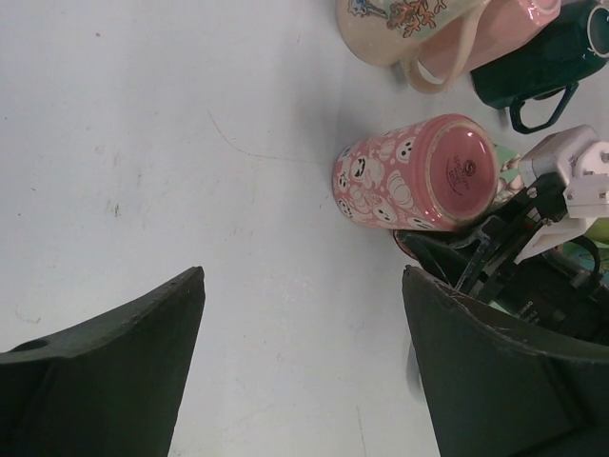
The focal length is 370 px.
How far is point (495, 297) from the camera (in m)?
0.264
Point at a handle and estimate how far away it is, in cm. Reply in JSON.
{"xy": [569, 89], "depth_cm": 37.7}
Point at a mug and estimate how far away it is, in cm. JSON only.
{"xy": [425, 175], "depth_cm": 25.4}
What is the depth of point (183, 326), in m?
0.126
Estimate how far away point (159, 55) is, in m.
0.286
